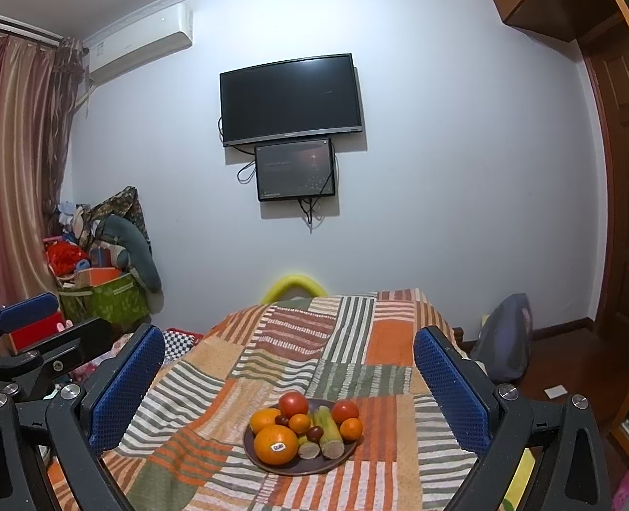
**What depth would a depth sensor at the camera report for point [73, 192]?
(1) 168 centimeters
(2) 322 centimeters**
(1)

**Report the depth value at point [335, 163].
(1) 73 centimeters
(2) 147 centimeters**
(2)

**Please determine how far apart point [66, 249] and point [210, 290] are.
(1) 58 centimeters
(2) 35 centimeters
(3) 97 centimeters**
(3)

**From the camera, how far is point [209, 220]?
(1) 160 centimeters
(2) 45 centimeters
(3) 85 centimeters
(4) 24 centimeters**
(1)

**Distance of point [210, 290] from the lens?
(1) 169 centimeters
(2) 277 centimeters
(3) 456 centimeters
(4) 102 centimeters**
(1)

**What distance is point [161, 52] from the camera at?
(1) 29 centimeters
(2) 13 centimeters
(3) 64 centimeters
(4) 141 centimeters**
(4)

